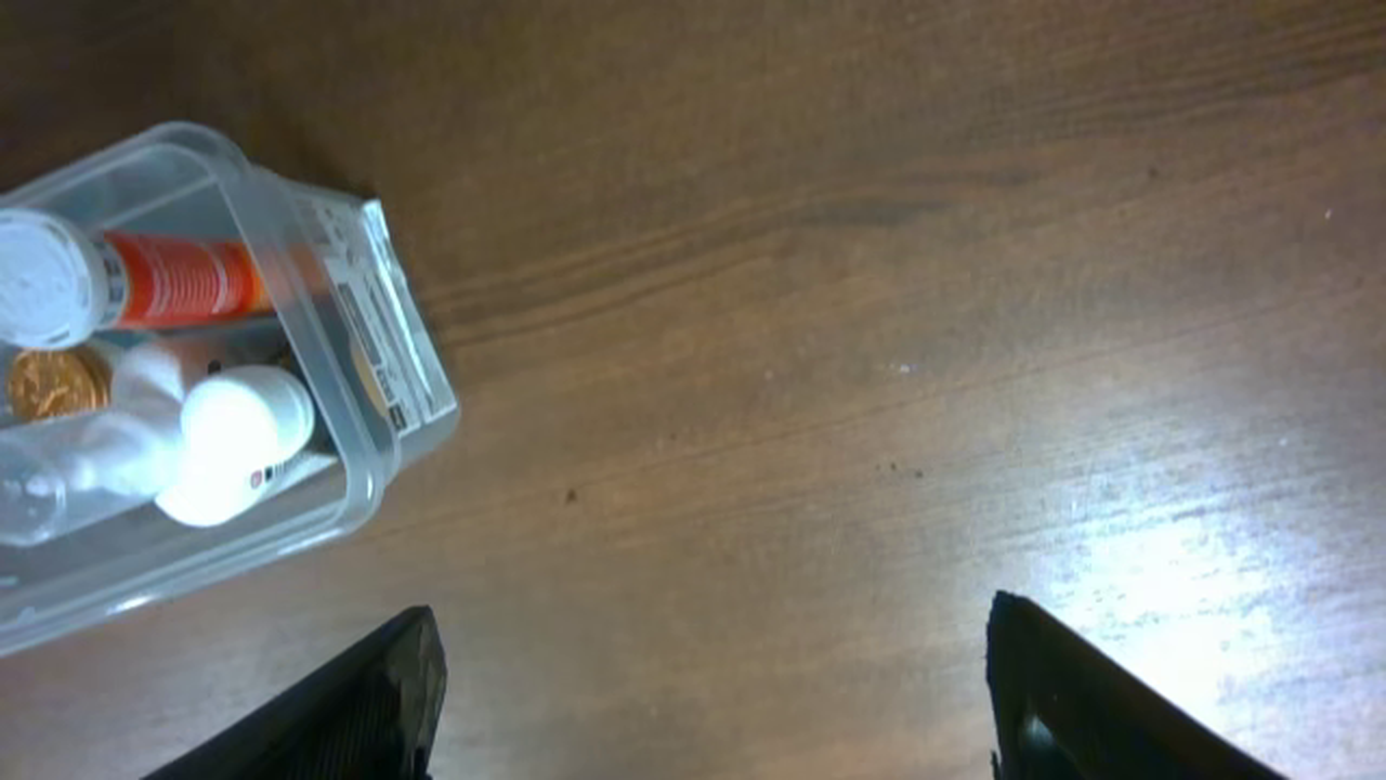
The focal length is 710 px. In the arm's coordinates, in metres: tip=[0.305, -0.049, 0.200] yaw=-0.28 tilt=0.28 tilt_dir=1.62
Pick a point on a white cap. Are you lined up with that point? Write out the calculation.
White cap: pixel (55, 280)
Going straight down, the gripper lands at: (735, 390)
Offset right in the image ≈ -0.163 m
Offset up in the image ≈ 0.047 m
Image right, in the arm's axes = (cos(yaw), sin(yaw)) = (cos(-0.28), sin(-0.28)) = (0.961, -0.276)
Image up, in the arm's axes = (-sin(yaw), cos(yaw)) = (0.276, 0.961)
Move = offset right × image right + offset up × image up = -0.163 × (0.961, -0.276) + 0.047 × (0.276, 0.961) = (-0.144, 0.090) m
New position = tip + move = (0.305, -0.049) + (-0.144, 0.090) = (0.161, 0.041) m
Length of the move = √((-0.144)² + 0.090²) = 0.170 m
Lined up (within 0.02 m)? 0.170 ≥ 0.02, so no
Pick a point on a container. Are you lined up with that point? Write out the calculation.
Container: pixel (170, 185)
Going straight down, the gripper lands at: (735, 390)
Offset right in the image ≈ -0.176 m
Offset up in the image ≈ 0.076 m
Image right, in the arm's axes = (cos(yaw), sin(yaw)) = (cos(-0.28), sin(-0.28)) = (0.961, -0.276)
Image up, in the arm's axes = (-sin(yaw), cos(yaw)) = (0.276, 0.961)
Move = offset right × image right + offset up × image up = -0.176 × (0.961, -0.276) + 0.076 × (0.276, 0.961) = (-0.148, 0.122) m
New position = tip + move = (0.305, -0.049) + (-0.148, 0.122) = (0.157, 0.073) m
Length of the move = √((-0.148)² + 0.122²) = 0.192 m
Lined up (within 0.02 m)? 0.192 ≥ 0.02, so no
